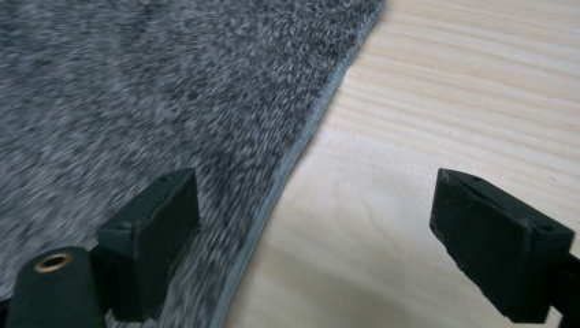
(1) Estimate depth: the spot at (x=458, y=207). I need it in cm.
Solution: 8.1
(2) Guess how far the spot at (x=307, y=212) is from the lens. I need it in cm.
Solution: 13.4
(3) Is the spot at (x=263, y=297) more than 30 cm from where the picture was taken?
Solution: No.
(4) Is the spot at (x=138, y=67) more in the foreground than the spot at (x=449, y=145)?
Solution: No.
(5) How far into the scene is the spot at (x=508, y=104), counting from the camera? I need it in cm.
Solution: 14.8
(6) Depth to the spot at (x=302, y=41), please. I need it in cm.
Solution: 17.9
